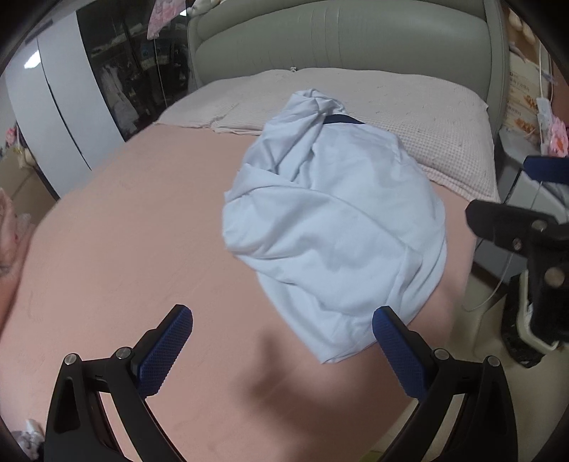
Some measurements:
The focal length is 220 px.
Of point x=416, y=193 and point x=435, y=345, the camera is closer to point x=435, y=345.
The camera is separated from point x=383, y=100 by 34.8 cm.
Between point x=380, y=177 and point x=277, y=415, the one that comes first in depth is point x=277, y=415.
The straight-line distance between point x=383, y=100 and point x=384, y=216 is 34.8 cm.
